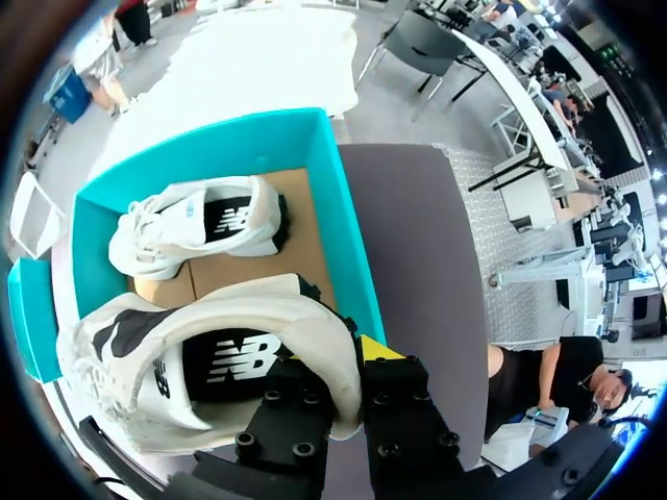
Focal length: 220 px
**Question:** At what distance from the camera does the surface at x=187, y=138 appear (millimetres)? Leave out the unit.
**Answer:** 162

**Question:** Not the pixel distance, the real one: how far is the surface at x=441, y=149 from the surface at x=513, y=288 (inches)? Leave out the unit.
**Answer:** 67.1

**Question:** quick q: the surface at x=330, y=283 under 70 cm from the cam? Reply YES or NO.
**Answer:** YES

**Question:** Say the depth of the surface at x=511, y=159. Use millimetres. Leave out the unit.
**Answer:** 1397

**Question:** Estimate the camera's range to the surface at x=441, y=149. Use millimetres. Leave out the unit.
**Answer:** 428

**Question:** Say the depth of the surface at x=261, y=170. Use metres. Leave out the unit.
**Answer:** 0.294

